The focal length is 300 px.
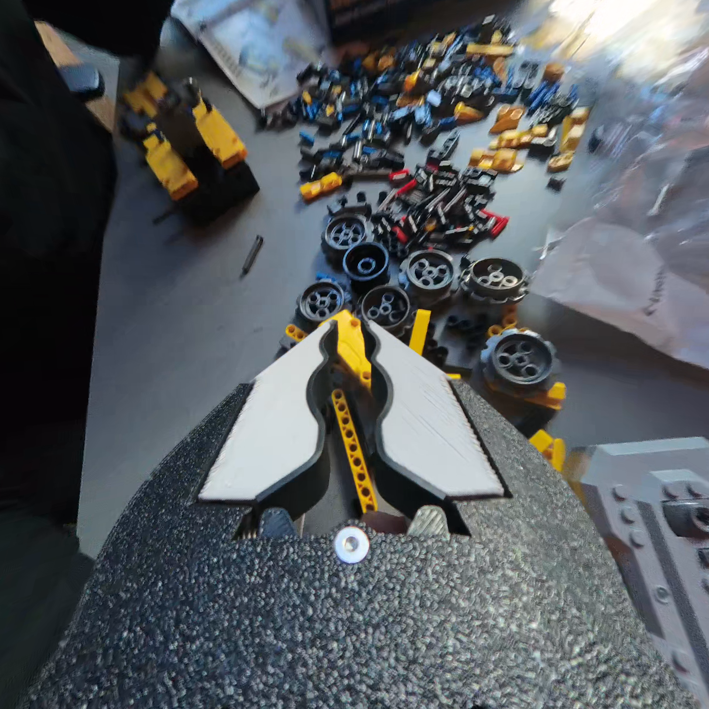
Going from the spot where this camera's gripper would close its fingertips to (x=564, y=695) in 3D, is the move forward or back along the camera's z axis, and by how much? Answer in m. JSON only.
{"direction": "back", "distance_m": 0.116}

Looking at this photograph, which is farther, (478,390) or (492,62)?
(492,62)

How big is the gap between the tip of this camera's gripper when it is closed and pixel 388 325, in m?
0.043

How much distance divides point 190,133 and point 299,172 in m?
0.083

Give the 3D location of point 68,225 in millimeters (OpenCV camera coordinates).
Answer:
(-249, -112, 259)

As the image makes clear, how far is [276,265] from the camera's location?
0.759 feet

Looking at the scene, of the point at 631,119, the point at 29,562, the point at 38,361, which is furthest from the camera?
the point at 38,361

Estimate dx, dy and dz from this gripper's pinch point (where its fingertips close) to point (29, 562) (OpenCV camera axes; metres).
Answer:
(-0.188, 0.135, 0.020)

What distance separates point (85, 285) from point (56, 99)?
163mm

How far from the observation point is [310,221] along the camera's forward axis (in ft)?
0.789

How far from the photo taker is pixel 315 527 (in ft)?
0.543

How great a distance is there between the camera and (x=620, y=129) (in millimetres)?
219

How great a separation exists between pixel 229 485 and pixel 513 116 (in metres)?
0.309

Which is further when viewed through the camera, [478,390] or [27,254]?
[27,254]

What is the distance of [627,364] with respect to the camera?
0.545ft

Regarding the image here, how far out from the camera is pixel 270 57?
32.2cm

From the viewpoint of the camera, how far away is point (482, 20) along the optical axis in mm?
289

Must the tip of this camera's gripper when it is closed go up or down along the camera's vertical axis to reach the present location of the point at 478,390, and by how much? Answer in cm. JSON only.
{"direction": "down", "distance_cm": 3.5}

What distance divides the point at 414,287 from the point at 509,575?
0.161 m

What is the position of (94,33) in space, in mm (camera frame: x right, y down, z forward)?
(-293, -362, 336)

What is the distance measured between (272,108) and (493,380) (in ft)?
1.089

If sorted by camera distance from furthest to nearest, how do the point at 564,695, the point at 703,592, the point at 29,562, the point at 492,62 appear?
the point at 492,62 → the point at 29,562 → the point at 703,592 → the point at 564,695

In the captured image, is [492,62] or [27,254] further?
[492,62]

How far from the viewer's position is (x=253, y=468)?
6.9 cm

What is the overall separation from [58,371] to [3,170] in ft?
0.590

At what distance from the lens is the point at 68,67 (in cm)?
44.4

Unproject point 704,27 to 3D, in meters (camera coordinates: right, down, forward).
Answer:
(0.269, -0.252, 0.229)
